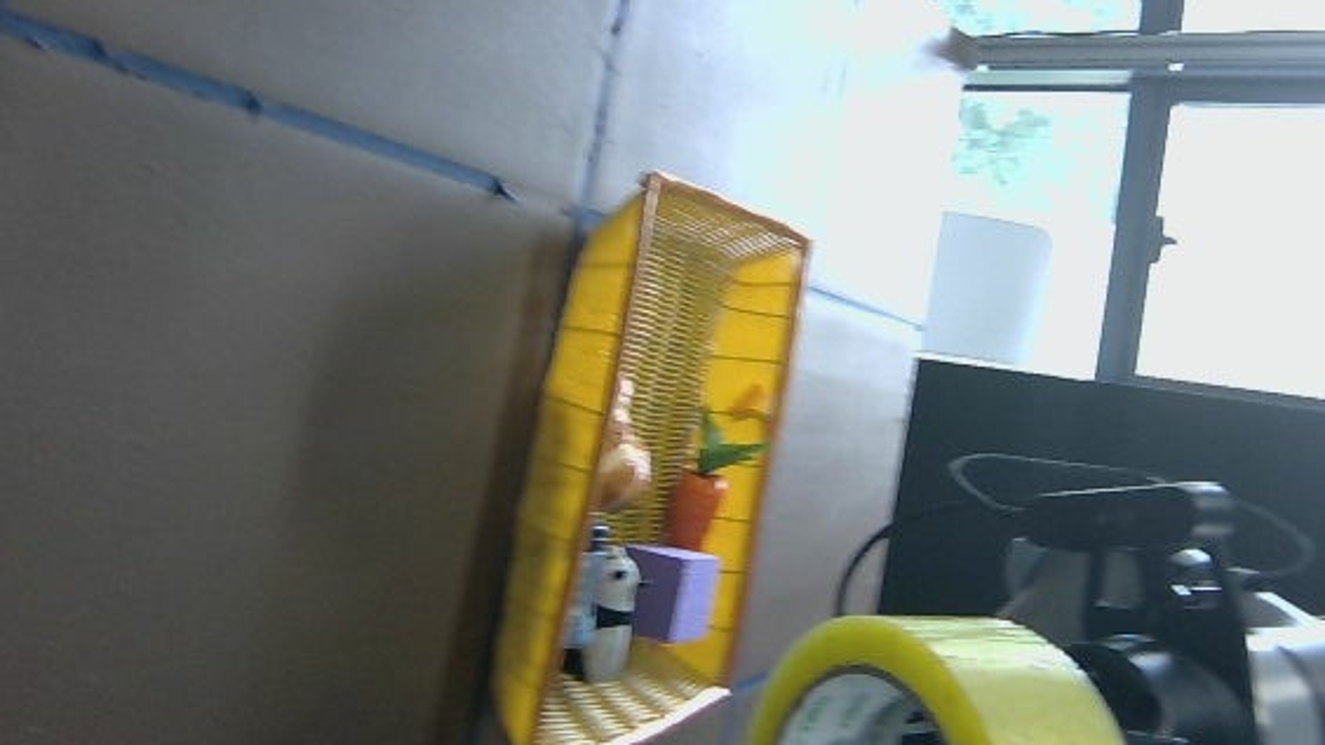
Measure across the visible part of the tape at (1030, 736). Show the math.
Actual size ≈ 10.1 cm
Edges: (755, 717), (1112, 717)
Size in pixels = 1112 - 755 = 357 px
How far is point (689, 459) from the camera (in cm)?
91.6
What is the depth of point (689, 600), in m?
0.81
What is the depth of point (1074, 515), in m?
0.47
